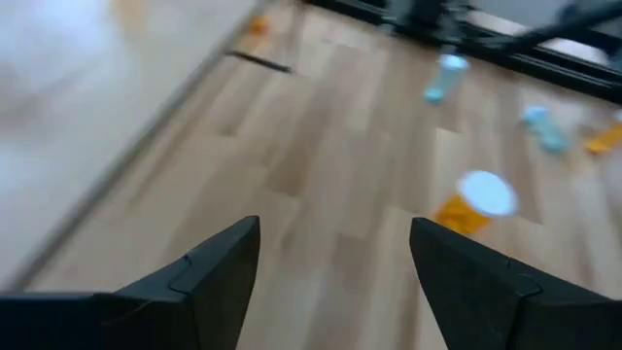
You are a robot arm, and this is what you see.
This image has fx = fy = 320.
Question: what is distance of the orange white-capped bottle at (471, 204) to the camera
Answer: approx. 0.266 meters

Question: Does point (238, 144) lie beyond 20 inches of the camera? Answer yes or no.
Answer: no

